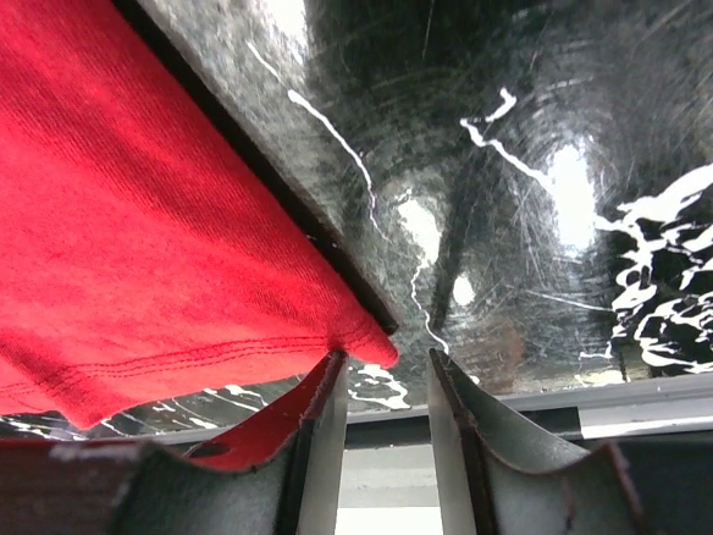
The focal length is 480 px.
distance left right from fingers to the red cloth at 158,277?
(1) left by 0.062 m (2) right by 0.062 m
(1) left by 0.062 m
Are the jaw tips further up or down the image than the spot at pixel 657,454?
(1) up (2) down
(1) up
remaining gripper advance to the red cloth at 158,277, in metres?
0.007 m
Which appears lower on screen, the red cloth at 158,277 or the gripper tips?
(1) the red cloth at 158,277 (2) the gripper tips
(2) the gripper tips
